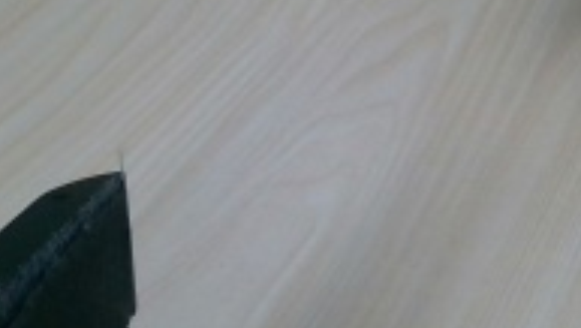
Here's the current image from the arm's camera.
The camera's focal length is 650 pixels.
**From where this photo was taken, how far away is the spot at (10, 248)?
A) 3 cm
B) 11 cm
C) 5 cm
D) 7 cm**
D

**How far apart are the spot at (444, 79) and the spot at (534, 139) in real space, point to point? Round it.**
5 cm

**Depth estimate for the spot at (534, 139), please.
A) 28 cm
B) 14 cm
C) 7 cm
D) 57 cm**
A

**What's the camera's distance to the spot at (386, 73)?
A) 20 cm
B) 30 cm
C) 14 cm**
B

